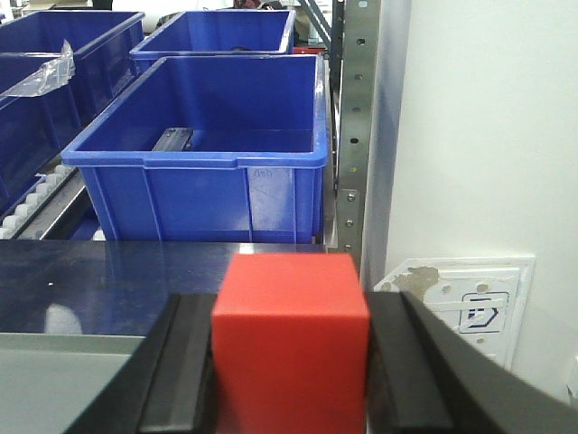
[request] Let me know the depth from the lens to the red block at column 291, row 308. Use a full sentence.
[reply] The red block at column 291, row 308 is at a depth of 85 millimeters.
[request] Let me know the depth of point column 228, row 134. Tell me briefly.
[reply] Point column 228, row 134 is at a depth of 1017 millimeters.
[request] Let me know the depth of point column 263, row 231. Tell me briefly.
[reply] Point column 263, row 231 is at a depth of 644 millimeters.
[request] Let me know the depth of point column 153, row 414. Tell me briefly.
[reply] Point column 153, row 414 is at a depth of 71 millimeters.
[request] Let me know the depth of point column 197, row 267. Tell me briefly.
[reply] Point column 197, row 267 is at a depth of 592 millimeters.
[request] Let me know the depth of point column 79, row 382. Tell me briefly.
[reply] Point column 79, row 382 is at a depth of 423 millimeters.
